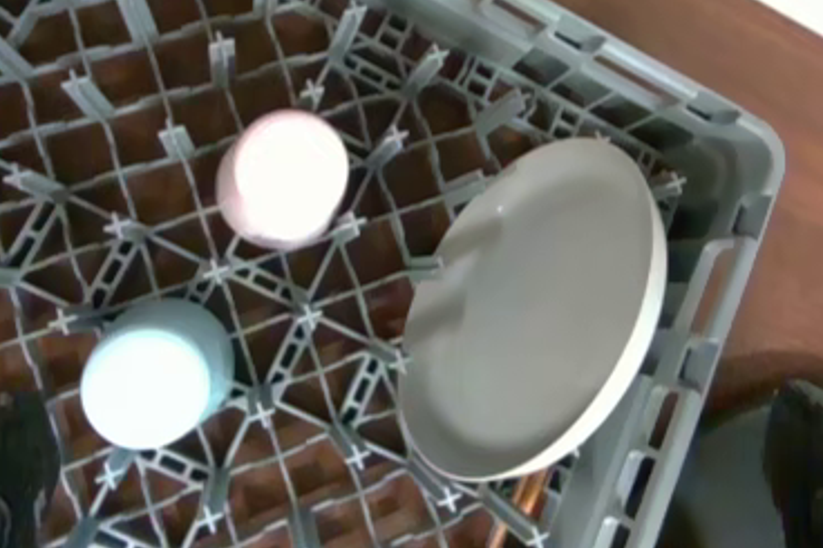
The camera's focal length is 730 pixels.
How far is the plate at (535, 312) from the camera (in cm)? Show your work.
Real span ≈ 17.8 cm
Edges: (446, 475), (623, 154)
Span in pixels = √((623 - 446)² + (475 - 154)²) = 367 px
Depth = focal length × real span / span in pixels = 730 × 17.8 / 367 = 35.4 cm
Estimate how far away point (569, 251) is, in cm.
36.8
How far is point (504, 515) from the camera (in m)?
0.431
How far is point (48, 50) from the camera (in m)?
0.442
